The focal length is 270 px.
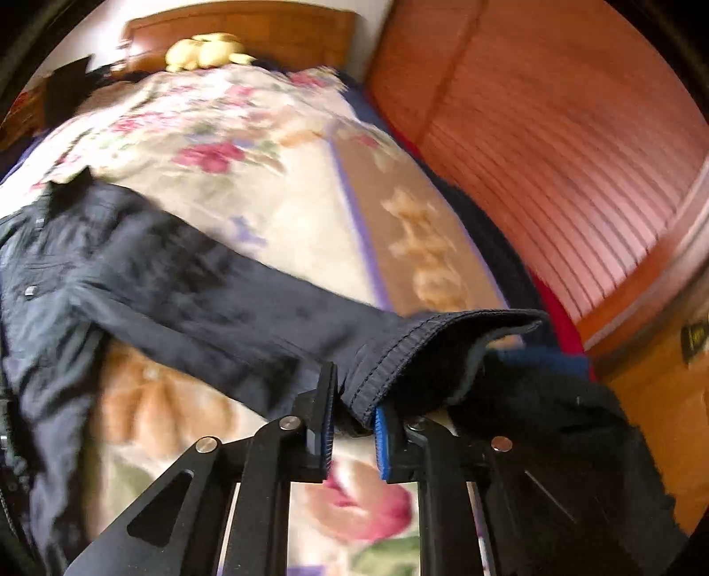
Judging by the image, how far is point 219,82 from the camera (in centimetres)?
75.0

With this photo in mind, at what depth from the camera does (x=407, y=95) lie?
0.65 m

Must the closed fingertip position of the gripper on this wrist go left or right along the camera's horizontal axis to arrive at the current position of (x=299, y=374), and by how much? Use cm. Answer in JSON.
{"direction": "left", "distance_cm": 4.5}

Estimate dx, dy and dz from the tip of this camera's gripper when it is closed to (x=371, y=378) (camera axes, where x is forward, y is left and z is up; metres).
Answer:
(-0.025, -0.005, 0.006)

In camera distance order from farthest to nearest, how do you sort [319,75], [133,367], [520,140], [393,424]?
[319,75]
[520,140]
[133,367]
[393,424]

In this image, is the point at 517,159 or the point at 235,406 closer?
the point at 235,406

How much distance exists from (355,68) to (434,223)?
1.39 meters

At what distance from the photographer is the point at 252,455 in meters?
0.06

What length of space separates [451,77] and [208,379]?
71.8cm

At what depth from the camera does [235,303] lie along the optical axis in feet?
0.81

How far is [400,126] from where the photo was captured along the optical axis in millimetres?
713

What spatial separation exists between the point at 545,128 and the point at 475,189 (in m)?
0.19

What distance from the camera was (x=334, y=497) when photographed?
17.2 cm

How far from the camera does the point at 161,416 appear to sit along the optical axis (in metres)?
0.19

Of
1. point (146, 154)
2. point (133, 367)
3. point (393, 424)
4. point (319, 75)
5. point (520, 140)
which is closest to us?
point (393, 424)

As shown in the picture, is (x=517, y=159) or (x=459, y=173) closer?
(x=517, y=159)

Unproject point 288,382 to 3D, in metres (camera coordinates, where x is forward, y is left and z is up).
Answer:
(0.208, 0.053, -0.065)

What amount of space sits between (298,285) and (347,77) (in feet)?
3.98

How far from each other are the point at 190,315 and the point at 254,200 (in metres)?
0.22

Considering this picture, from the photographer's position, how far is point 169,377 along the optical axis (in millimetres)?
213

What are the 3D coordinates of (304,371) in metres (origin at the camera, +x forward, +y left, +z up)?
(0.213, 0.040, -0.056)

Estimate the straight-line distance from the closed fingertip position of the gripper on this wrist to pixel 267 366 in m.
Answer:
0.11

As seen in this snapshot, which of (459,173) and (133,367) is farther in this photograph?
(459,173)

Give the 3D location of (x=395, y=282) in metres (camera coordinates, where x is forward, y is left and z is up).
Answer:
(0.295, -0.043, 0.020)

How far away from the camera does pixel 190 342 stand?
20.5 centimetres

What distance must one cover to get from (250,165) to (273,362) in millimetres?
375

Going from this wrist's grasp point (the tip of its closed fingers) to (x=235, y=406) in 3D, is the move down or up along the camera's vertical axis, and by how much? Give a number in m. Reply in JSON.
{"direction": "down", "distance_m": 0.056}
